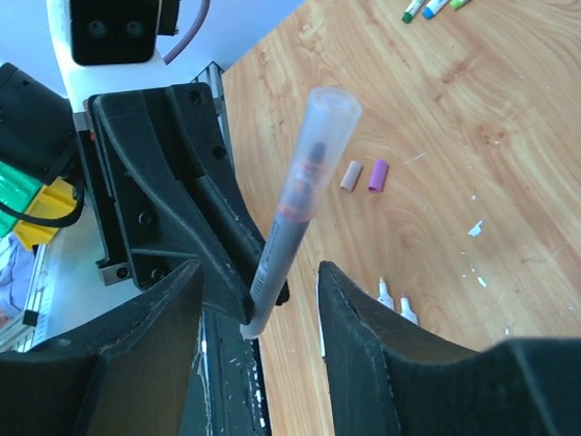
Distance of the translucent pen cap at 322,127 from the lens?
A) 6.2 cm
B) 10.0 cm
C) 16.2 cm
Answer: B) 10.0 cm
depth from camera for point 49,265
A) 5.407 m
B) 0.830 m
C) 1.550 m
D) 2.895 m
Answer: B) 0.830 m
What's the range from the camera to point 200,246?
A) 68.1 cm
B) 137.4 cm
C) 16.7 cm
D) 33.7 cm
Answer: C) 16.7 cm
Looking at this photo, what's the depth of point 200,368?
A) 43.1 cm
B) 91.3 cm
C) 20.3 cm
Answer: A) 43.1 cm
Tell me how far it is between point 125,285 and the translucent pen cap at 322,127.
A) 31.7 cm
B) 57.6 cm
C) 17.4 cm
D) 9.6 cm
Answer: B) 57.6 cm
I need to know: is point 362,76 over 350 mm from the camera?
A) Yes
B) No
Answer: A) Yes
